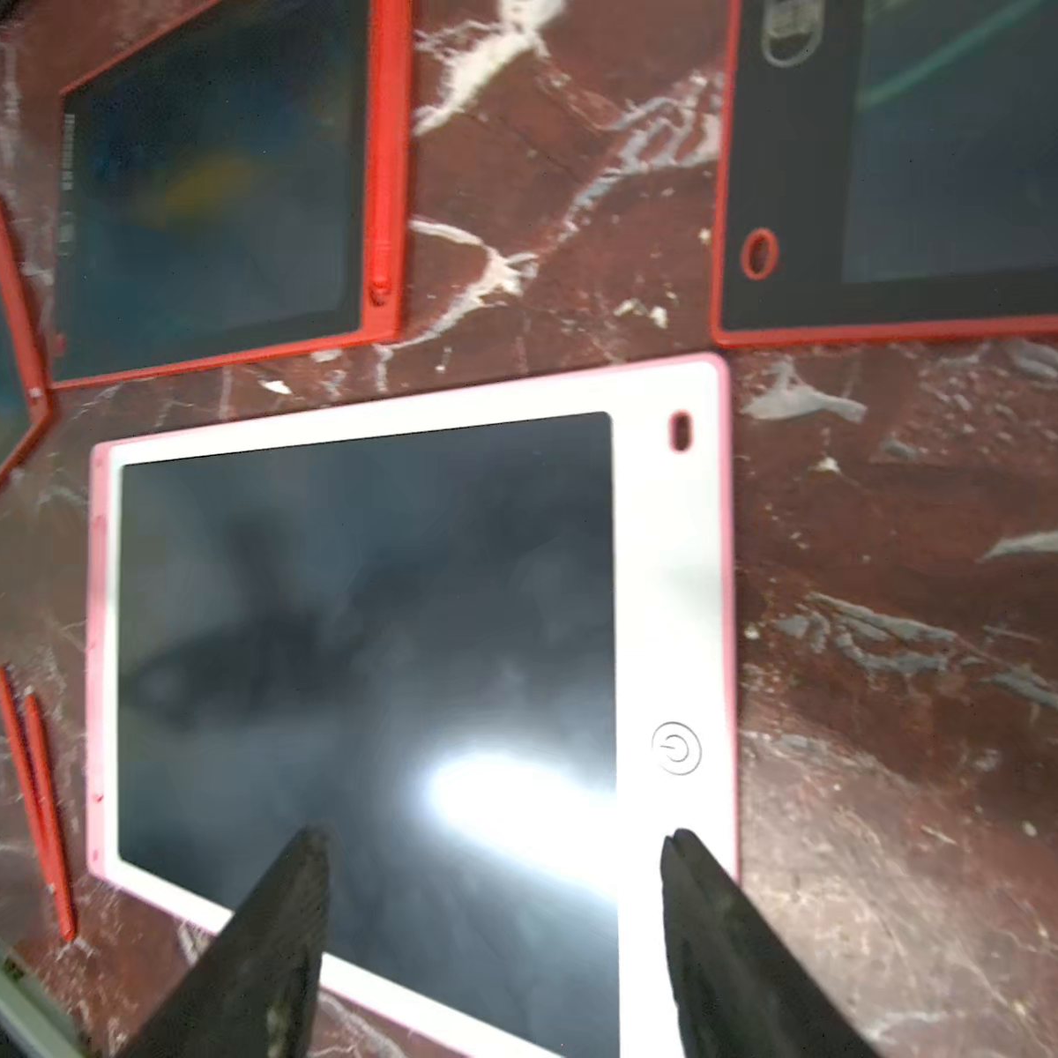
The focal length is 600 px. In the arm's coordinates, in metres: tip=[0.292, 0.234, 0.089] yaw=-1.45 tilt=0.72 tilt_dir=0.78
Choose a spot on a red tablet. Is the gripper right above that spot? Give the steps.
Red tablet: pixel (236, 137)
Going straight down, the gripper lands at: (622, 745)
Error right in the image: about -0.153 m
Error up in the image: about 0.206 m
Image right, in the arm's axes = (cos(yaw), sin(yaw)) = (cos(-1.45), sin(-1.45)) = (0.121, -0.993)
Image up, in the arm's axes = (-sin(yaw), cos(yaw)) = (0.993, 0.121)
Move = error right * image right + error up * image up = -0.153 * (0.121, -0.993) + 0.206 * (0.993, 0.121) = (0.186, 0.177) m
Goal = tip + move = (0.292, 0.234) + (0.186, 0.177) = (0.478, 0.411) m
Distance to move = sqrt(0.186^2 + 0.177^2) = 0.257 m
Lined up (within 0.02 m)? 0.257 >= 0.02, so no
